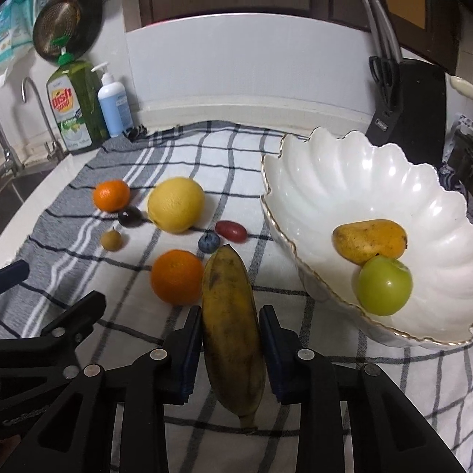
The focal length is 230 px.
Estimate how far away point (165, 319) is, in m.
0.178
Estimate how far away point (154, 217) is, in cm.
20.8
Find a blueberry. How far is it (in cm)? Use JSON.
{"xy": [208, 244], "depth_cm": 21.0}
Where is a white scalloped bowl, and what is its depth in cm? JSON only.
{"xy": [324, 182], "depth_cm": 25.8}
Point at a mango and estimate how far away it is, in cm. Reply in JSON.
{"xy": [357, 240], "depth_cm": 17.5}
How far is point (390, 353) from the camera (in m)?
0.146
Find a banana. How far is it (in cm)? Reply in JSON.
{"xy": [232, 353], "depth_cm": 9.4}
